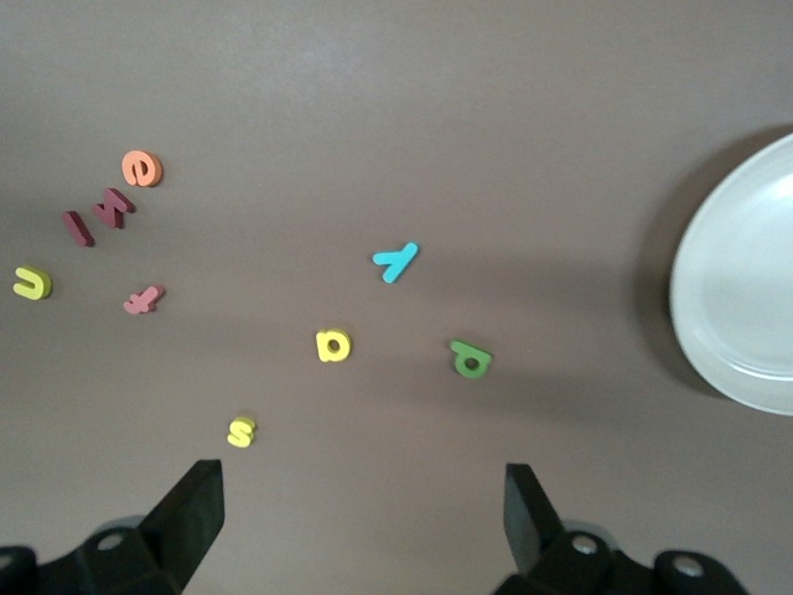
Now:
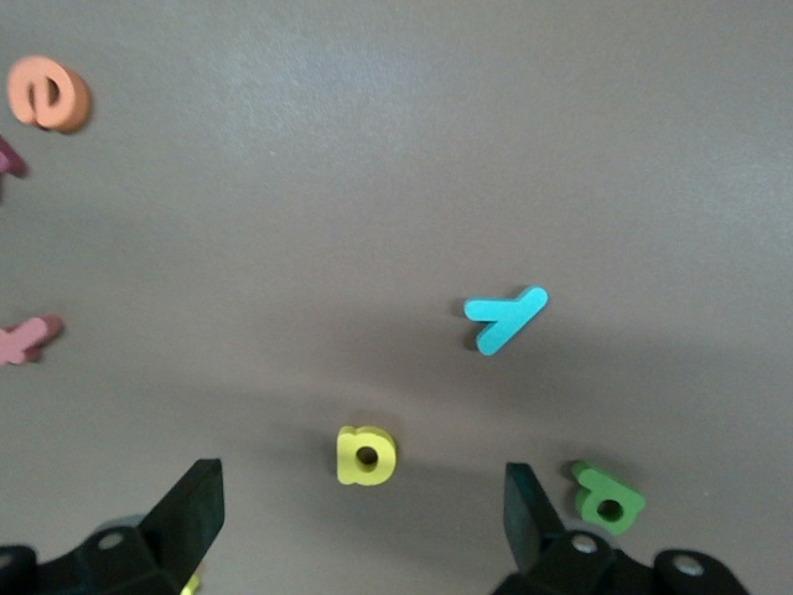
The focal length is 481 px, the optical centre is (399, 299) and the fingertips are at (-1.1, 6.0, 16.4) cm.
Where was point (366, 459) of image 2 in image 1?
[333, 346]
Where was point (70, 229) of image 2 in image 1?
[161, 237]
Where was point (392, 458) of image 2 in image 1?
[347, 344]
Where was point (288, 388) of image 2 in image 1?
[286, 311]
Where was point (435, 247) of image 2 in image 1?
[354, 226]
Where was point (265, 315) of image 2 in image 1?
[269, 273]
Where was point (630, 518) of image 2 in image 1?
[483, 367]
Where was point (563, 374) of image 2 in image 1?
[436, 289]
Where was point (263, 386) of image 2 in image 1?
[273, 312]
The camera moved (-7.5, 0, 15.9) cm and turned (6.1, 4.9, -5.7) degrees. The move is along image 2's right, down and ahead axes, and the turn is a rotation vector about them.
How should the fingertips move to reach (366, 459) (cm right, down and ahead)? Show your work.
In image 1: (333, 346)
Lens distortion: small
Without the rotation = (333, 346) rotated by (-6.1, -4.9, 5.7) degrees = (282, 390)
Disparity in x = 282 - 366 = -84 px
Pixels from centre = 282 - 399 = -117 px
Depth = (focal length · move right - pixels from centre · move ahead) / disparity = (481 · (-7.5) - (-117) · 15.9) / (-84) = (-3607.5 - (-1860.3)) / (-84) = -1747.2 / (-84) = 20.8 cm
Right of the camera = (x - centre x) · depth / focal length = (366 - 399) · 20.8 / 481 = -1.4 cm
Down from the camera = (y - centre y) · depth / focal length = (459 - 299) · 20.8 / 481 = 6.9 cm
Offset = (right, down, depth) - fingertips = (-1.4, 6.9, 20.8) - (-1.1, 6.0, 16.4) = (-0.3, 0.9, 4.4) cm
Between the fingers? no
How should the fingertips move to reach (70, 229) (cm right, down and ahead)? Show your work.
In image 1: (161, 237)
Lens distortion: small
Without the rotation = (161, 237) rotated by (-6.1, -4.9, 5.7) degrees = (116, 261)
Disparity in x = 116 - 70 = 46 px
Pixels from centre = 116 - 399 = -283 px
Depth = (focal length · move right - pixels from centre · move ahead) / disparity = (481 · (-7.5) - (-283) · 15.9) / 46 = (-3607.5 - (-4499.7)) / 46 = 892.2 / 46 = 19.4 cm
Right of the camera ≈ -13.5 cm
Down from the camera ≈ -2.8 cm
Offset = (right, down, depth) - fingertips = (-13.5, -2.8, 19.4) - (-1.1, 6.0, 16.4) = (-12.4, -8.8, 3.0) cm
Between the fingers? no
